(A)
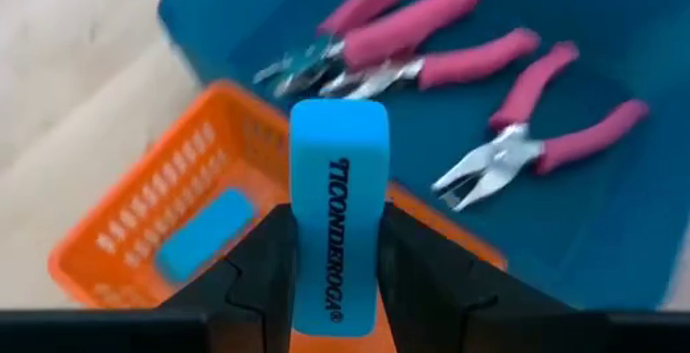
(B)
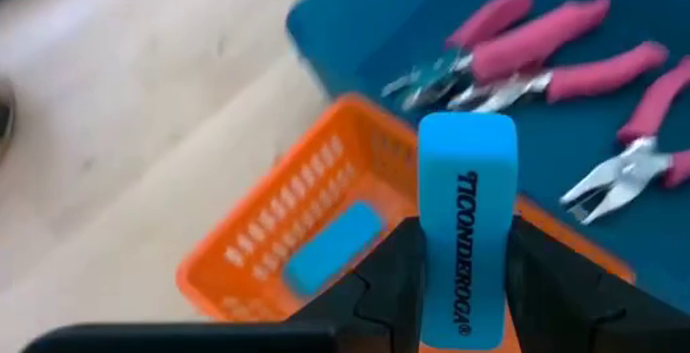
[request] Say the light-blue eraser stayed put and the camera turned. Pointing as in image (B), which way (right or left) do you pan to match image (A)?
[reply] right
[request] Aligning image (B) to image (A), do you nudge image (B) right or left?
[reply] left
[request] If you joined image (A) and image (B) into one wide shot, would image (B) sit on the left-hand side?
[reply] yes
